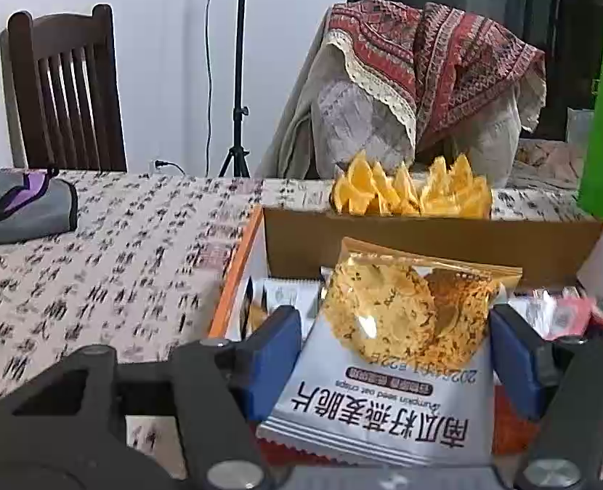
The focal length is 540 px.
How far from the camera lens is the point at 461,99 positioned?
1136mm

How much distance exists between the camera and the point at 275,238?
0.473 m

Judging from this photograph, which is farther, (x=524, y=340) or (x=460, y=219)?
(x=460, y=219)

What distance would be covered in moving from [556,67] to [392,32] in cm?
215.8

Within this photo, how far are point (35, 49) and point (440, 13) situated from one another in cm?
89.0

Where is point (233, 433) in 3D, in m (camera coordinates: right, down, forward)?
(-0.010, 0.027, 0.075)

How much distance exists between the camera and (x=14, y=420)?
7.2 cm

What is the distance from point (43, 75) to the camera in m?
0.859

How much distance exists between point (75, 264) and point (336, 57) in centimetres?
87.1

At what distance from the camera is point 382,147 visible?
3.714ft

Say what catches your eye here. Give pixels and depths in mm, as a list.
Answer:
- oat crisp packet [400, 353]: 142 mm
- calligraphy-print tablecloth [58, 272]: 485 mm

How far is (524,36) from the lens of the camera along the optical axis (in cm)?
189.5

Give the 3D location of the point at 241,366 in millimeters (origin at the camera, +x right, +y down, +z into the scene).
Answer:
(-12, 24, 104)

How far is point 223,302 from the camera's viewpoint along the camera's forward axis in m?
0.318

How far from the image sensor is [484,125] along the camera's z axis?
1235mm

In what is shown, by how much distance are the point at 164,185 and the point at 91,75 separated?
0.535 metres

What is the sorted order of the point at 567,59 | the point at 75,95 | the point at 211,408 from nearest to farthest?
the point at 211,408
the point at 75,95
the point at 567,59

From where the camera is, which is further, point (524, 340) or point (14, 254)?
point (14, 254)
